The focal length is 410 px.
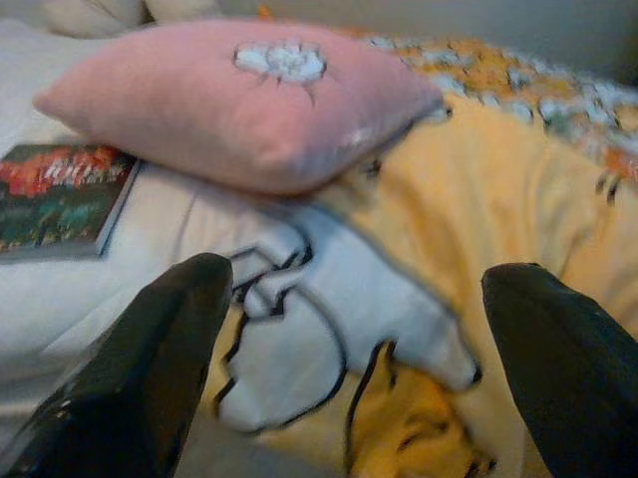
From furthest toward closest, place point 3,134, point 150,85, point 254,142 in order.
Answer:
1. point 3,134
2. point 150,85
3. point 254,142

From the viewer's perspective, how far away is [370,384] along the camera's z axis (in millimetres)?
333

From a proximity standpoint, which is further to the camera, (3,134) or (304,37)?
(3,134)

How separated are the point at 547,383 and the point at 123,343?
7.5 cm

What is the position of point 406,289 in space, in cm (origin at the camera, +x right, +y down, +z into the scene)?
(6.9, 4.1, 33.5)

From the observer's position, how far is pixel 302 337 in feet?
1.05

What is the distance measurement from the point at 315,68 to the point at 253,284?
192 millimetres

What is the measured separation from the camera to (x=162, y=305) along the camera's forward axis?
0.07 meters

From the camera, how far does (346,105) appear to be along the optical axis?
1.111 feet

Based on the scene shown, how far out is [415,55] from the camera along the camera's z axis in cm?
106.3

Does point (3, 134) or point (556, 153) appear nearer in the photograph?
point (556, 153)

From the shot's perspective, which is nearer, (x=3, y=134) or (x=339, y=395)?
(x=339, y=395)

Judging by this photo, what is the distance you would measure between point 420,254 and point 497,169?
0.11 m

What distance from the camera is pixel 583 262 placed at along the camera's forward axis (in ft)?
1.10

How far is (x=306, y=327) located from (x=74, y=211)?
0.846ft

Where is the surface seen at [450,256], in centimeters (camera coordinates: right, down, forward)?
(10.8, 1.4, 34.4)

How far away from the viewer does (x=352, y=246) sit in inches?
13.85

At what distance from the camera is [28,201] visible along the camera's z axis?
1.325 feet

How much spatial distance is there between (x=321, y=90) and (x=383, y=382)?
24.6 cm

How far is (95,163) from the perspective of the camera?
1.521 ft

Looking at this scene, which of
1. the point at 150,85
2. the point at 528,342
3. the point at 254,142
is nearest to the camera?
the point at 528,342

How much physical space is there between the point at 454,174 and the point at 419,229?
0.07m

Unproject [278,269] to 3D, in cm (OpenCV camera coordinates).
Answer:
(-3.6, 2.5, 33.8)
